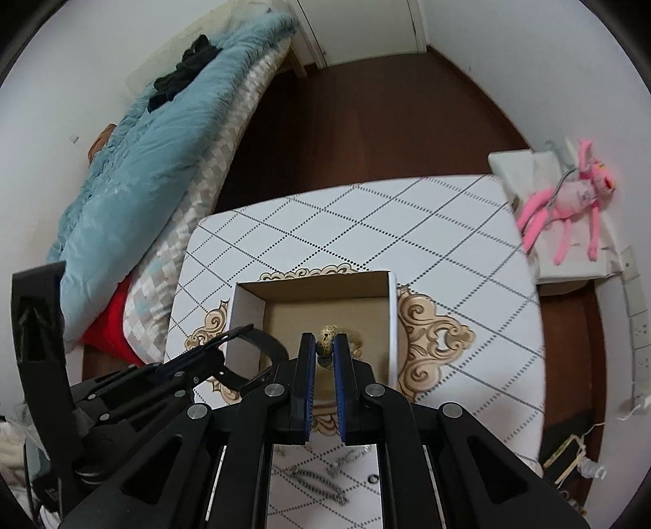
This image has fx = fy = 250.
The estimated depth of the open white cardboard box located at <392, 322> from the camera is 20.3 cm.
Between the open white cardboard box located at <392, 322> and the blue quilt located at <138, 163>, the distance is 57.5 cm.
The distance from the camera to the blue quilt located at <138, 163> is 39.6 cm.
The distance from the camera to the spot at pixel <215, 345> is 18.0 cm.
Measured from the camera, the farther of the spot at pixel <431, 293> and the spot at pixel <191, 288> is the spot at pixel <191, 288>.
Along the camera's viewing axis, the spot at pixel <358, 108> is 112.0 cm out.
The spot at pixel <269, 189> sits 105.9 cm from the camera.
